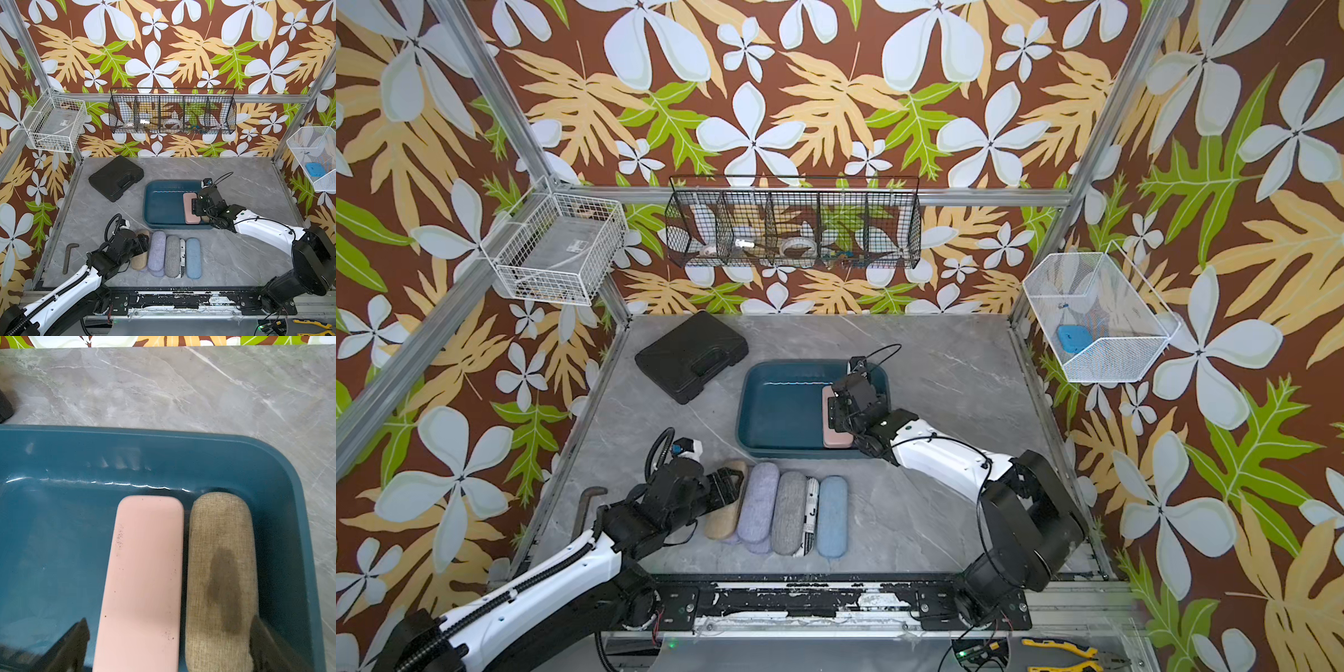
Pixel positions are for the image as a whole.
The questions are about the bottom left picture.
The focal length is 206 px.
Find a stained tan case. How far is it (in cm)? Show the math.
Position in the image: (220, 587)
Endpoints: (186, 592), (258, 594)
Span in the image = √((258 - 186)² + (594 - 592)²) = 72 px
Physical span ≈ 6.0 cm
Depth = focal length · physical span / span in the image = 206 · 6.0 / 72 = 17.2 cm
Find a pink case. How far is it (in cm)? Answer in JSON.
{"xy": [141, 587], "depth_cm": 18.3}
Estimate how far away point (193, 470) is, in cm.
22.1
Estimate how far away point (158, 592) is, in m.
0.181
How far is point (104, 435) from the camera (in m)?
0.202
